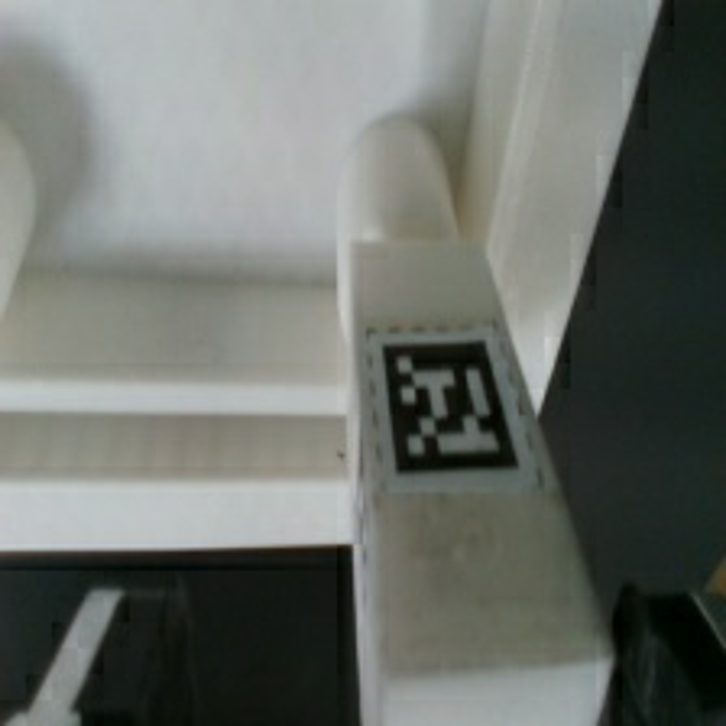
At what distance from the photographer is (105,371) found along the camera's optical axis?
14.6 cm

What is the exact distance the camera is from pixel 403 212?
0.449ft

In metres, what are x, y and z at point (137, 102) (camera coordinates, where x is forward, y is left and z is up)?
(0.134, 0.060, 0.038)

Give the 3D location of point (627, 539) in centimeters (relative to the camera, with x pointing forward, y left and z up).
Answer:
(24.4, -12.3, -4.9)

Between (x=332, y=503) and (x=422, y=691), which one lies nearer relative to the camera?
(x=422, y=691)

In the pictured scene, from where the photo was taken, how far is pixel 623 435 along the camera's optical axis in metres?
0.21

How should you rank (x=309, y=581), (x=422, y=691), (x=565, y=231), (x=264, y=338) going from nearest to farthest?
(x=422, y=691) < (x=565, y=231) < (x=264, y=338) < (x=309, y=581)

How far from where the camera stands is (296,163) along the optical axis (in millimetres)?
146

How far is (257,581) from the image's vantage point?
23.4cm

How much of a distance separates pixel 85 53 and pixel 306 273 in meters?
0.07

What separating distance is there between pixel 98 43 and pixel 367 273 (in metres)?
0.08

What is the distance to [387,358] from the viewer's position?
0.323 ft

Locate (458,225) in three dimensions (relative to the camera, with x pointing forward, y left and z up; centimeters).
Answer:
(15.3, -2.7, 2.2)

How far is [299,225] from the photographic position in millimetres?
154

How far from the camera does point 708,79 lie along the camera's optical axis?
0.482ft

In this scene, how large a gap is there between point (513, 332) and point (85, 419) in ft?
0.42

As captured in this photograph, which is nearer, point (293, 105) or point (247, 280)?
point (293, 105)

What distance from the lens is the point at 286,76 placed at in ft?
0.44

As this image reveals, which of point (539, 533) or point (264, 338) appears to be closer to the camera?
point (539, 533)

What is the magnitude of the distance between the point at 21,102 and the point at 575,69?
0.446 feet

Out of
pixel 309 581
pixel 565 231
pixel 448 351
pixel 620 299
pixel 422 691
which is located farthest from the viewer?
pixel 309 581

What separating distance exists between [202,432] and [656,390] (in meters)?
0.17

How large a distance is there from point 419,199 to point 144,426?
92 mm
